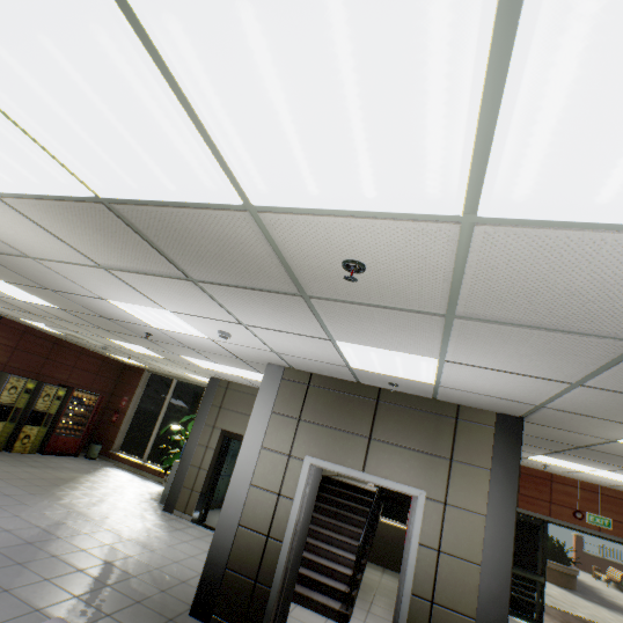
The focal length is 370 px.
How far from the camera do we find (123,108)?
1.41 metres

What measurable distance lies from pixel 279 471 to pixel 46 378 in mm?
9864

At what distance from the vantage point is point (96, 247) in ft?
9.58

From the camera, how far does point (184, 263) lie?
2.74 metres

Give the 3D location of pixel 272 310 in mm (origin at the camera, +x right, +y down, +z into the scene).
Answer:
(-343, -5, 3238)

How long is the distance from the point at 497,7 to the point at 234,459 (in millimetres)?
11591

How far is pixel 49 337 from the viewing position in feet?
36.3

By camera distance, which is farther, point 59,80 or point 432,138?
point 59,80

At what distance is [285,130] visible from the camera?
131 cm

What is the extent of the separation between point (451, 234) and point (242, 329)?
293 cm

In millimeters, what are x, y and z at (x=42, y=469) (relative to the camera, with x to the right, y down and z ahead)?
(-6730, 3947, 9093)

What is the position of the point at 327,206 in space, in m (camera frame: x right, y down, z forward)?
(0.07, -0.47, 1.66)

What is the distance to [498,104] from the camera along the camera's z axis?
41.2 inches

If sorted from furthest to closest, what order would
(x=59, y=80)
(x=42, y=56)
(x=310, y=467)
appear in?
(x=310, y=467)
(x=59, y=80)
(x=42, y=56)

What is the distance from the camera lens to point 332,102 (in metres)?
1.16

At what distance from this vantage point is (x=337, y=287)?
7.97 ft

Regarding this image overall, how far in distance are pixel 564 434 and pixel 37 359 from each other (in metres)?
12.9

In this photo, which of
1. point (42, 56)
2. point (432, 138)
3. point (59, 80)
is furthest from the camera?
point (59, 80)

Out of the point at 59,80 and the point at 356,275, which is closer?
the point at 59,80

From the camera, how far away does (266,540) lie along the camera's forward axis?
4686 mm

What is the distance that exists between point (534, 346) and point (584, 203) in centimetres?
146

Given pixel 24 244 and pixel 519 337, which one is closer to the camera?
pixel 519 337

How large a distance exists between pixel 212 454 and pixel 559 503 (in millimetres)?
8489
